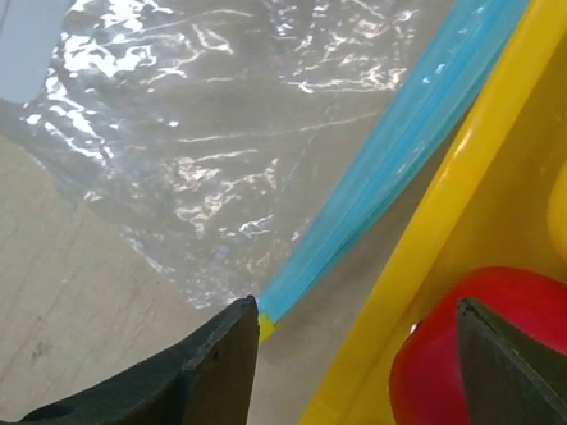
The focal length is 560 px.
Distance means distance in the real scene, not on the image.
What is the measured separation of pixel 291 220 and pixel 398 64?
0.077 m

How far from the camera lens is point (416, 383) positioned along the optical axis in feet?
0.490

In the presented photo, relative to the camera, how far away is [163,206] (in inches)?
10.26

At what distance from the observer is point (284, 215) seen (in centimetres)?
23.8

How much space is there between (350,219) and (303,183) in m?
0.055

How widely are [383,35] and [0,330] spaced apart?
0.245 meters

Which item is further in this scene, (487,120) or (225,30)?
(225,30)

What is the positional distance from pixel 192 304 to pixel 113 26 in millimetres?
129

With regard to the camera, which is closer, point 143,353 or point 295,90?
point 295,90

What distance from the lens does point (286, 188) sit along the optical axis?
0.236 m

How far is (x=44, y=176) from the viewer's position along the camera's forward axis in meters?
0.285

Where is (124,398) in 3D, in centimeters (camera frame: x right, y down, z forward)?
(-2.3, 2.7, 8.5)

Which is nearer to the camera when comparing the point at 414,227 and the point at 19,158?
the point at 414,227

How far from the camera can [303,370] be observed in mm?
242

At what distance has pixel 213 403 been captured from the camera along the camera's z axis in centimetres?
10.3

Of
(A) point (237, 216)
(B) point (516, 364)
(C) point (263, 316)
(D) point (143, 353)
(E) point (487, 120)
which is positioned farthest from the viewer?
(D) point (143, 353)

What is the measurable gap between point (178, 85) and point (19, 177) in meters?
0.100

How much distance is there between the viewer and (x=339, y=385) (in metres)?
0.170

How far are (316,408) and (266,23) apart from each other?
0.151 meters

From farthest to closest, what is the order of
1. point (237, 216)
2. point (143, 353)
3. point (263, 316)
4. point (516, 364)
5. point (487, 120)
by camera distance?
1. point (143, 353)
2. point (237, 216)
3. point (263, 316)
4. point (487, 120)
5. point (516, 364)

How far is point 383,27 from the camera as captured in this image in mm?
212

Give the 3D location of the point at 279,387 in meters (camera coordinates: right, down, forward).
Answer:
(-0.001, 0.078, 0.249)

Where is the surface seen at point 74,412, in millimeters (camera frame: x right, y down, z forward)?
(-28, 27, 79)
